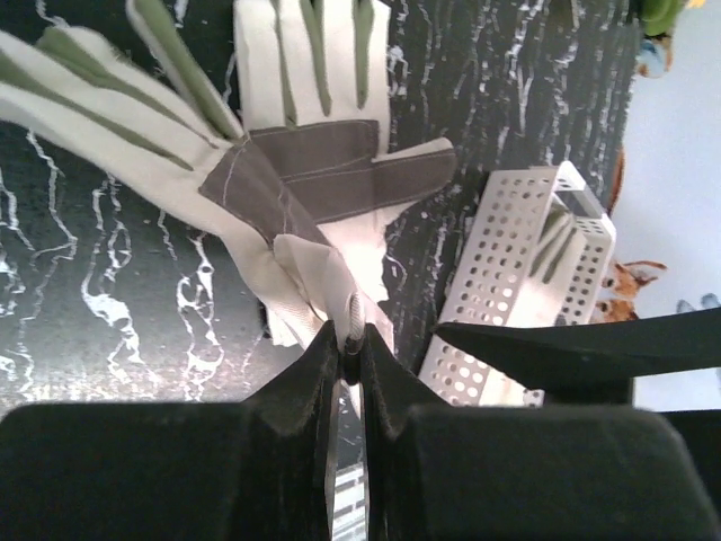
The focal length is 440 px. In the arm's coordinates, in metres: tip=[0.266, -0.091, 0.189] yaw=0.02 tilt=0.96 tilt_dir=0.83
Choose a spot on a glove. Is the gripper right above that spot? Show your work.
Glove: at (69, 89)
Where the gripper would land: (154, 256)
Gap right in the picture: about -0.043 m
Gap up in the picture: about 0.088 m
Picture right, in the arm's axes = (cos(yaw), sin(yaw)) = (cos(0.02), sin(0.02)) = (1.000, 0.020)
Picture up, in the arm's axes = (-sin(yaw), cos(yaw)) = (-0.020, 1.000)
Move = gap right * picture right + gap up * picture up = -0.043 * (1.000, 0.020) + 0.088 * (-0.020, 1.000) = (-0.045, 0.087) m
New position = tip + move = (0.266, -0.091) + (-0.045, 0.087) = (0.221, -0.004) m
Distance to move = sqrt((-0.045)^2 + 0.087^2) = 0.098 m
Lined up (within 0.02 m)? 0.098 >= 0.02, so no
